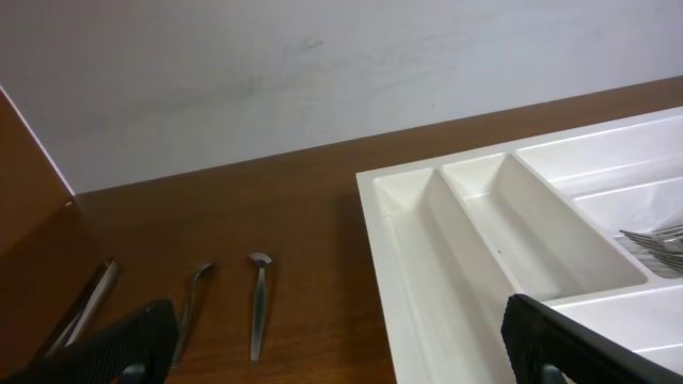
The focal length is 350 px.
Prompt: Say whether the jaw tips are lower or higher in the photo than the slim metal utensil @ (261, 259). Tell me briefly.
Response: The jaw tips are lower in the photo.

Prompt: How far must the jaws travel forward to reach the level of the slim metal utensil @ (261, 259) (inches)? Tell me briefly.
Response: Approximately 9.6 inches.

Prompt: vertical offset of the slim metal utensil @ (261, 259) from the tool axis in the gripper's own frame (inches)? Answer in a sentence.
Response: Move 6.5 inches down.

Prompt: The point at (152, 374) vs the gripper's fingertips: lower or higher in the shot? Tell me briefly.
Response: The point at (152, 374) is lower in the shot.

